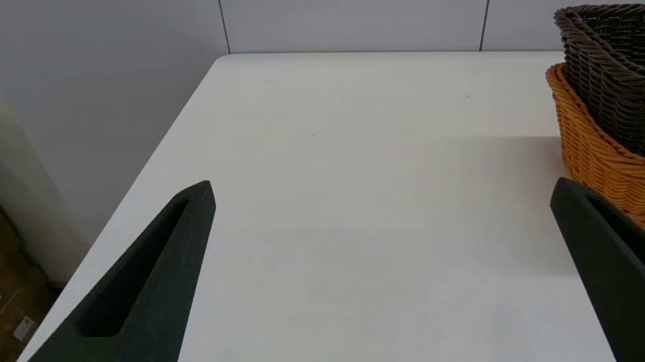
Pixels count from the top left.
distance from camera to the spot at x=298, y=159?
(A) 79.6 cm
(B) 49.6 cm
B
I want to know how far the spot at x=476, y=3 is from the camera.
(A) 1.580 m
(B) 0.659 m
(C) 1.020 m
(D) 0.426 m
B
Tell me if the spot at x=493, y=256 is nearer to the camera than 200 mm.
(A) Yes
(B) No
B
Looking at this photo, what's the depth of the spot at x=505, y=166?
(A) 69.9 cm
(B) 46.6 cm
B
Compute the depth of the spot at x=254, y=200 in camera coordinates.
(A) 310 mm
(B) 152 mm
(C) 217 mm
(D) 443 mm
D
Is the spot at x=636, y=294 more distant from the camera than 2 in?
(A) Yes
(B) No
A
